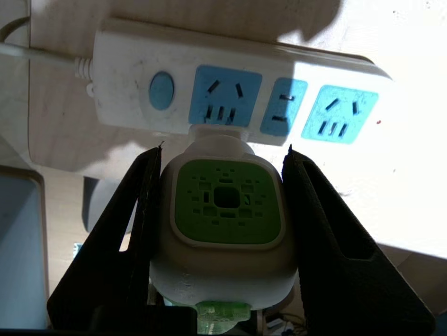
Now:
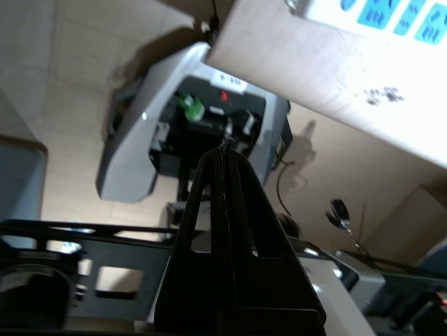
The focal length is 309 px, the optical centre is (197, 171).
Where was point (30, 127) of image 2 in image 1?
[22, 156]
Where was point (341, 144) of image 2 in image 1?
hidden
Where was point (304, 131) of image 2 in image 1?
hidden
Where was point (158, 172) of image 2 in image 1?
hidden
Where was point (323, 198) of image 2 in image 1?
hidden
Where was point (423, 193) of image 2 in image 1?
out of view
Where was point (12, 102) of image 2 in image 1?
[1, 133]
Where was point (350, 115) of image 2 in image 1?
hidden
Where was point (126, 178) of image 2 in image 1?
hidden
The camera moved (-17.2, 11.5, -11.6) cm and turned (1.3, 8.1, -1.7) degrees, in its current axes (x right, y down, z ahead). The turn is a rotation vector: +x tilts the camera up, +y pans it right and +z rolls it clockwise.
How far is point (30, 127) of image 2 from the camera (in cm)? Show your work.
Same point in image 1: (22, 156)
Lens distortion: small
With the camera's turn undone = (22, 156) rotated by (-1.3, -8.1, 1.7) degrees = (-40, 156)
Disparity in x = -40 - 30 = -70 px
Pixels from centre = -40 - 197 = -237 px
Depth = (focal length × move right - pixels from centre × move ahead) / disparity = (309 × (-17.2) - (-237) × (-11.6)) / (-70) = (-5314.8 - 2749.2) / (-70) = -8064 / (-70) = 115.2 cm
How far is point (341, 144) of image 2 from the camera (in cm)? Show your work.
Same point in image 1: hidden, so can't triangulate
Depth ≈ 130.3 cm
